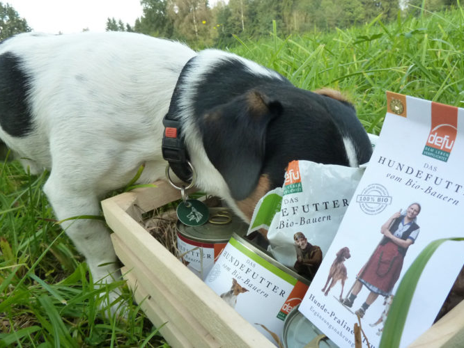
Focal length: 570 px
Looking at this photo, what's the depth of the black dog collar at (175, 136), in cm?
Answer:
61.2 centimetres
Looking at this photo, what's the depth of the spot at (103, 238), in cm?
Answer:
70.2 centimetres
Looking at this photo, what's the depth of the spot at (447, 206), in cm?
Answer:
42.7 centimetres
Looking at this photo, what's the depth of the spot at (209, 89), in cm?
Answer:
63.4 centimetres
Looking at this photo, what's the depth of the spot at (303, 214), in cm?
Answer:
51.0 centimetres
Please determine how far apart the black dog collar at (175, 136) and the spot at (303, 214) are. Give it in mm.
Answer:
177 millimetres
